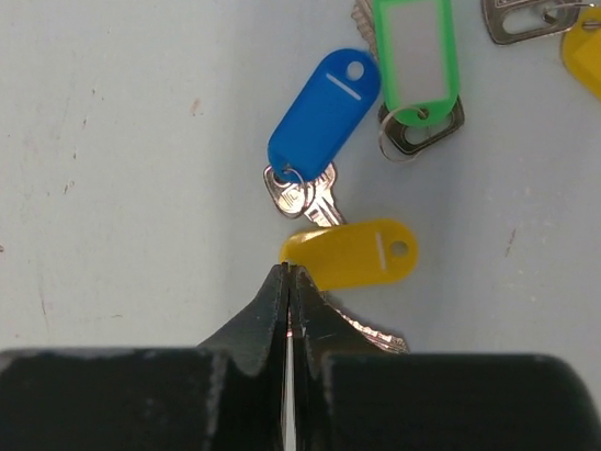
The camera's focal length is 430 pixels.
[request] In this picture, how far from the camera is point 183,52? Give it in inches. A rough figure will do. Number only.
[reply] 6
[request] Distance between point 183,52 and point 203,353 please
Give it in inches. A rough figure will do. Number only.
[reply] 6
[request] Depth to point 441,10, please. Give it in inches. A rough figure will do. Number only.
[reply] 5
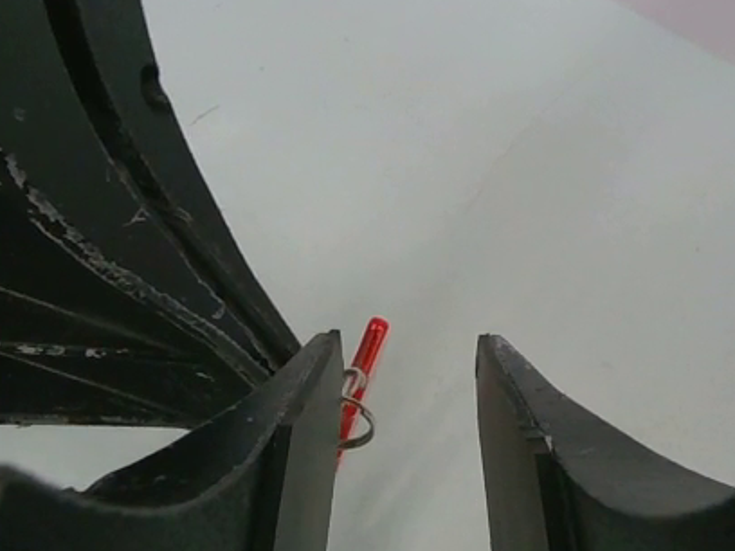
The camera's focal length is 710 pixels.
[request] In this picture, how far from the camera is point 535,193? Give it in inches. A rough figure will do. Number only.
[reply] 20
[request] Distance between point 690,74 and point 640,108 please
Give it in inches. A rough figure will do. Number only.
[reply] 3
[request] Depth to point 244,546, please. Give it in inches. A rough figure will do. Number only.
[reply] 3
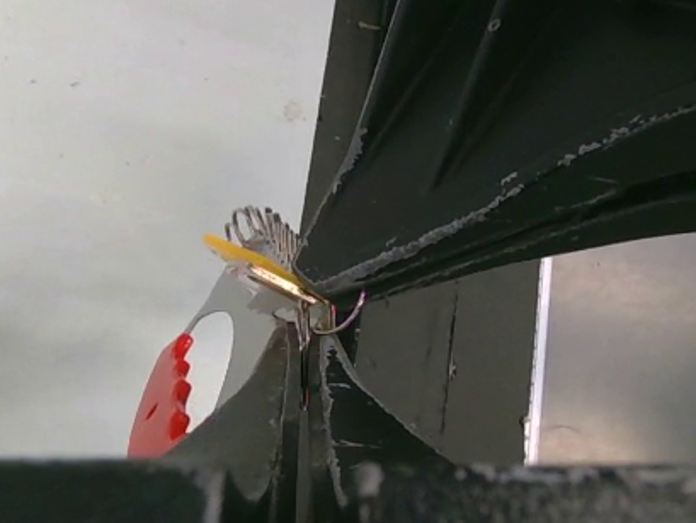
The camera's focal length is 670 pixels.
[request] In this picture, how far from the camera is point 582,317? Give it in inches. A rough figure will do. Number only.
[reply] 17
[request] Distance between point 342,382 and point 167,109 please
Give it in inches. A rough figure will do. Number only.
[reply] 11
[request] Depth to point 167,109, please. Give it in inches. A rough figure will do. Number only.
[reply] 14
